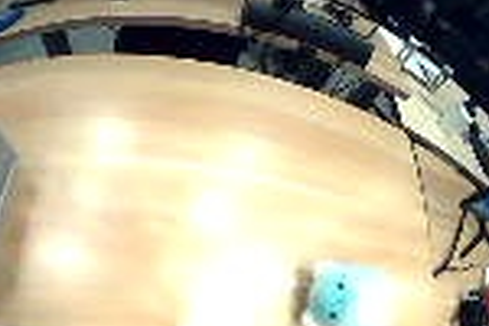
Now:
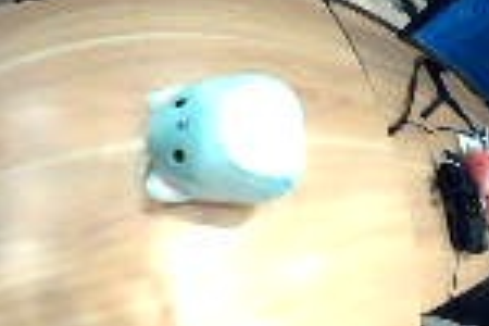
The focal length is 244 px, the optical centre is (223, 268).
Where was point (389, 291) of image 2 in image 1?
out of view
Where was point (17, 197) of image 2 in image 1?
[210, 297]
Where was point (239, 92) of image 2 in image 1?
[371, 294]
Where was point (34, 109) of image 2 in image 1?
[226, 231]
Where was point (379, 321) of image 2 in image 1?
out of view
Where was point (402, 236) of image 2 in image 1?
out of view
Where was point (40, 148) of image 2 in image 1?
[230, 266]
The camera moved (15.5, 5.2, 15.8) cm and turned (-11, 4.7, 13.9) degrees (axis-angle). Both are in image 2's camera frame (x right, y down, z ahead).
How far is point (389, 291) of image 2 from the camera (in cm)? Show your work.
Match in image 1: out of view, so can't triangulate
Depth by eye ~ 29.3 cm
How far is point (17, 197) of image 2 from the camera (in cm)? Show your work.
Match in image 1: (210, 297)
Lens distortion: too large to triangulate
Depth by eye ~ 18.7 cm
